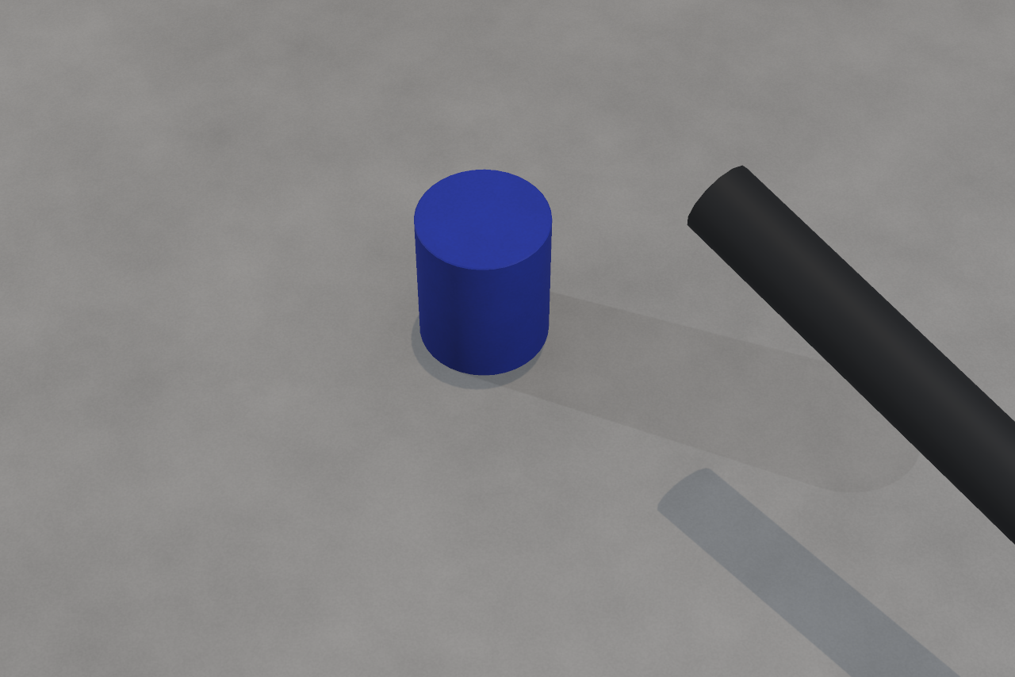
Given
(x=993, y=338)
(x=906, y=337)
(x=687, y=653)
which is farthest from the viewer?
(x=993, y=338)

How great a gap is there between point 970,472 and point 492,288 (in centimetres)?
17.1

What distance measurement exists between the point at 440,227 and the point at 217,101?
152 millimetres

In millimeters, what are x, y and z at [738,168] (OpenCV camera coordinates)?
(61, -45, 477)

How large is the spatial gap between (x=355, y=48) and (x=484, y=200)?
0.150 m

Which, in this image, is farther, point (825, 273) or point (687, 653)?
point (687, 653)

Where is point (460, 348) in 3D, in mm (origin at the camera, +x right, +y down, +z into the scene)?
(-15, 3, 583)

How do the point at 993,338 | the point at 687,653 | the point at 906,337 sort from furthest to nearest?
1. the point at 993,338
2. the point at 687,653
3. the point at 906,337

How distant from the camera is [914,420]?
45.0 centimetres

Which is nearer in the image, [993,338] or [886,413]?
[886,413]

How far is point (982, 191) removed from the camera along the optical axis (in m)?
0.646

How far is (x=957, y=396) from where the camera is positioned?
1.467 ft

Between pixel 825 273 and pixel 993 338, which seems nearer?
pixel 825 273

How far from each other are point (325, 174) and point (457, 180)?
9.0 cm

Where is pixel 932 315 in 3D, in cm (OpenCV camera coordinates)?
(14.2, -0.8, 60.8)

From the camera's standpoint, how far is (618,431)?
22.73 inches

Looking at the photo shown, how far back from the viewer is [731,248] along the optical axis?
1.549 feet

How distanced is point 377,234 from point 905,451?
0.637 ft

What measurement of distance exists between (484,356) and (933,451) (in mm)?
177

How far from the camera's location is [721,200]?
472mm

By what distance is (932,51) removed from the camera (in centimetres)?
69.3

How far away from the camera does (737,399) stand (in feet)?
1.922

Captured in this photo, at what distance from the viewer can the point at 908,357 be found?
1.481 feet
